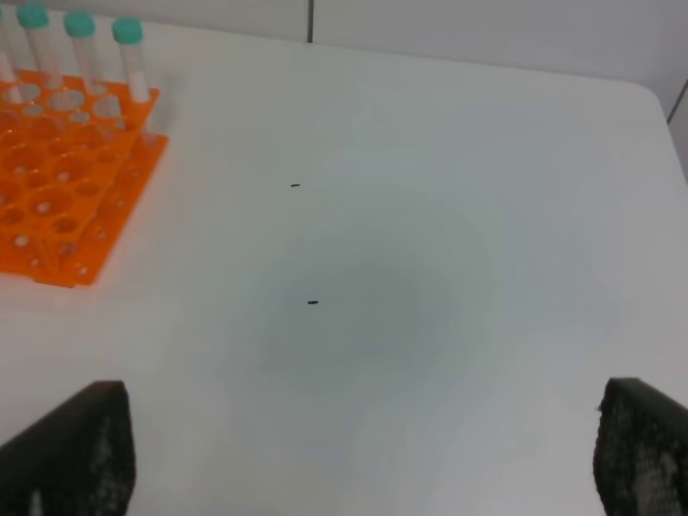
(1) How much up or down, in gripper terms, separates the jaws' aim from the teal cap @ (127,31)? I need it in m. No need to be exact. Return JSON. Count down as positive.
Solution: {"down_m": -0.04}
(2) The teal cap @ (127,31), relative to the gripper: left side or right side? Return JSON.
Solution: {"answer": "left"}
(3) how far forward along the gripper's axis is the teal cap @ (127,31) relative to the finger tips
I need it in m. No need to be exact. Return JSON.
Solution: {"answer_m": 0.40}
